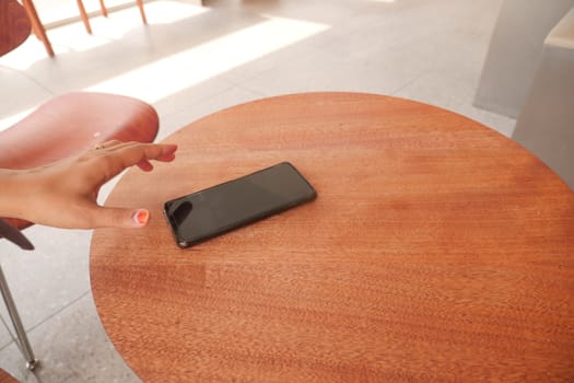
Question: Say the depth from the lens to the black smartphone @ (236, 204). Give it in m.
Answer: Approximately 0.565 m.

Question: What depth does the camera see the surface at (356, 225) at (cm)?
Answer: Approximately 54.7 cm.

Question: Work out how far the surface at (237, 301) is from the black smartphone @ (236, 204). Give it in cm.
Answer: Approximately 11.2 cm.

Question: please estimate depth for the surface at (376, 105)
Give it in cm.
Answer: Approximately 71.3 cm.

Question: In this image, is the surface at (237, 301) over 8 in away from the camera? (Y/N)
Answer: Y.

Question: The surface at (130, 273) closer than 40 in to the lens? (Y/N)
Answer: Y.

